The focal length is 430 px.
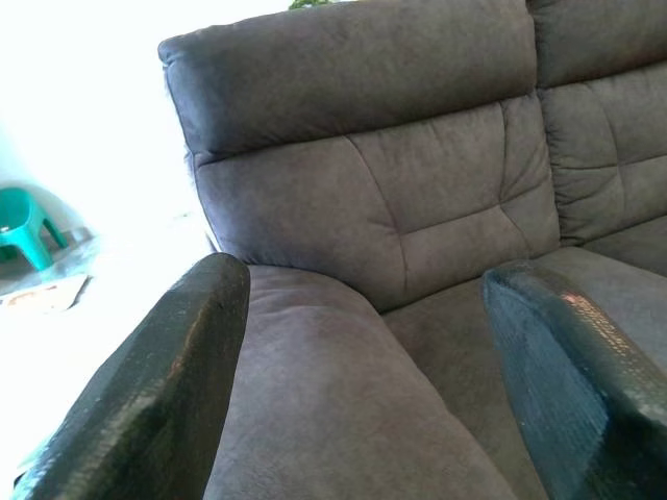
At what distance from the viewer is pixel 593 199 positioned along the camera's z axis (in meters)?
0.864

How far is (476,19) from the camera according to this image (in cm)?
73.6

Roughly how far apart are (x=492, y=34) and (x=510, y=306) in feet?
2.664

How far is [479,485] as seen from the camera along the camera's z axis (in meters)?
0.356

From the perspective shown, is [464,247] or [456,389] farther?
[464,247]

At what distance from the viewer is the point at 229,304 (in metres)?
0.084

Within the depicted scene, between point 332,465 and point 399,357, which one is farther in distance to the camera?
point 399,357

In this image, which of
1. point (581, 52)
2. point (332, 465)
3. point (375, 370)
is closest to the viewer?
point (332, 465)

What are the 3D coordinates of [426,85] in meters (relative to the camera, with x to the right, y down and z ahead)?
(0.157, -0.279, 0.728)

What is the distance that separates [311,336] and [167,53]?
19.77 inches

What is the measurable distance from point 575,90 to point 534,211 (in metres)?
0.268

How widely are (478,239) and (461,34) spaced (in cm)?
36.1

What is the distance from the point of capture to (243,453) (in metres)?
0.371

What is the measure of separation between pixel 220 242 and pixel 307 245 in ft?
0.506

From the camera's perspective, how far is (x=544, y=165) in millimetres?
844

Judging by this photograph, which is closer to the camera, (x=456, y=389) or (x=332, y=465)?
(x=332, y=465)

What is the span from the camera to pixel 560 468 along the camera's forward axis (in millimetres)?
68

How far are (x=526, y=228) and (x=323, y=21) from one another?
53.4 centimetres

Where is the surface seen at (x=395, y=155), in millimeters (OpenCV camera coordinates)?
(104, -159, 738)

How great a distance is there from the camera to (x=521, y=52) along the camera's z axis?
2.591 ft

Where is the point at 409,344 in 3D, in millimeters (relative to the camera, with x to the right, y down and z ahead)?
(115, 155, 664)

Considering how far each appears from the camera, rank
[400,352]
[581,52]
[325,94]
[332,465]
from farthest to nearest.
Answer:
[581,52] > [325,94] > [400,352] > [332,465]

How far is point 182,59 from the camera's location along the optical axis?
649 millimetres
